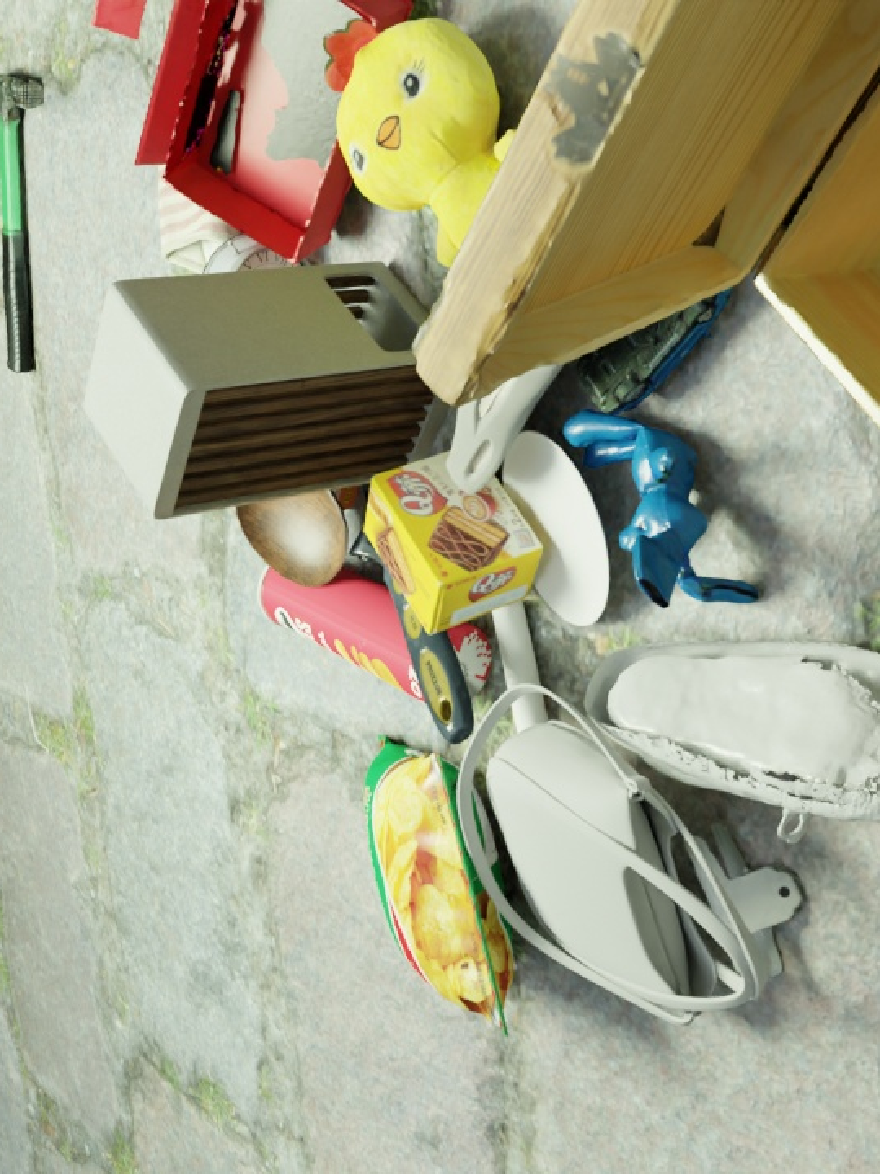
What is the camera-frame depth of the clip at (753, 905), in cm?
92.3
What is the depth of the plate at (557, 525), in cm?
99.3
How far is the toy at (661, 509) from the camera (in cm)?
89.5
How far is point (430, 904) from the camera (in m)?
1.080
